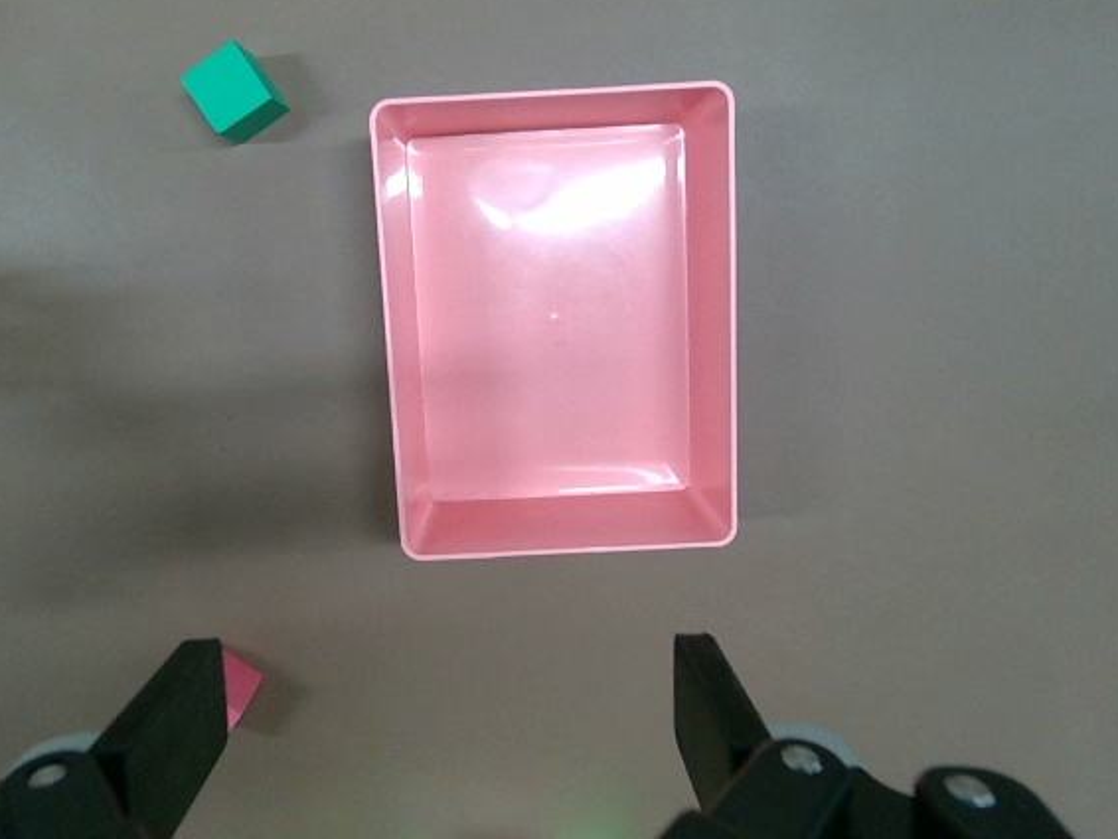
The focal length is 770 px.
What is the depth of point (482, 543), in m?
0.569
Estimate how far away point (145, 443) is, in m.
0.647
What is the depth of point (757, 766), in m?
0.105
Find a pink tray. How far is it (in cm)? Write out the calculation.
Pixel: (712, 326)
Edge pixels: (385, 332), (736, 312)
Size in pixels = √((736 - 385)² + (332 - 312)²) = 352 px
Actual size ≈ 24.7 cm
Distance from the camera = focal length · actual size / size in pixels = 770 · 24.7 / 352 = 54.0 cm
